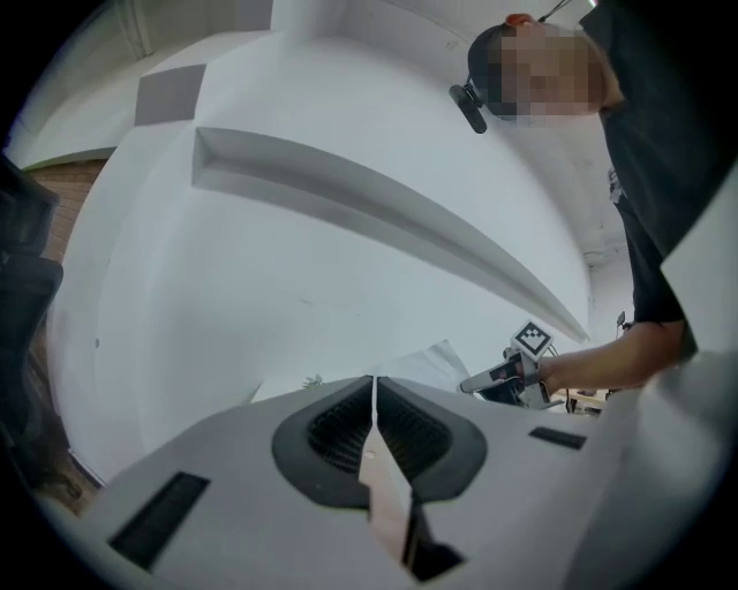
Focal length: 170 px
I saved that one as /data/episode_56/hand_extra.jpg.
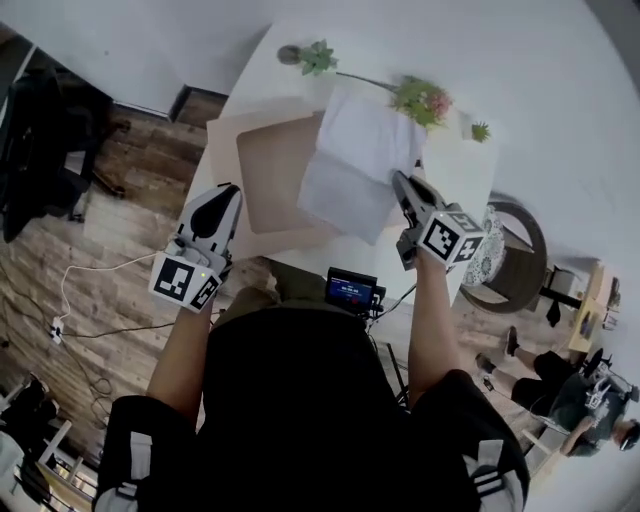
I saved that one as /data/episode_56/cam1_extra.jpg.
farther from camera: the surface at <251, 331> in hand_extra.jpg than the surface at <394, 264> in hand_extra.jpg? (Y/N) N.
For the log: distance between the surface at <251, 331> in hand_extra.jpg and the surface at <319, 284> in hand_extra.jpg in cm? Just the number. 26.4
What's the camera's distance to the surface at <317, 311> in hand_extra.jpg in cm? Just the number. 54.7
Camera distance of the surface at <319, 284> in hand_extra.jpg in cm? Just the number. 55.8
